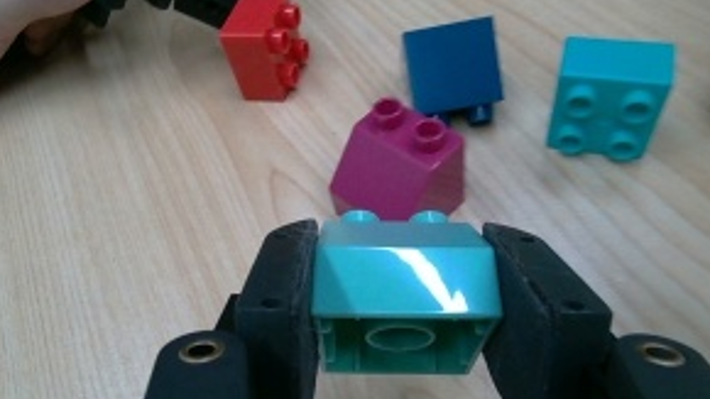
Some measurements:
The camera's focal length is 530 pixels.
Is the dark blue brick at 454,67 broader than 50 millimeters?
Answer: no
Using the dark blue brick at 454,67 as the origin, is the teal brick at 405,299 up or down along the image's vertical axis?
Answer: down
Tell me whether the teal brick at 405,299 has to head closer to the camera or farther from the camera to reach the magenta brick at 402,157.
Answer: farther
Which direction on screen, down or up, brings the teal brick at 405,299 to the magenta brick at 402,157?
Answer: up
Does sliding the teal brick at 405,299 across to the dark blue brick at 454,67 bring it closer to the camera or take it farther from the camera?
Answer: farther
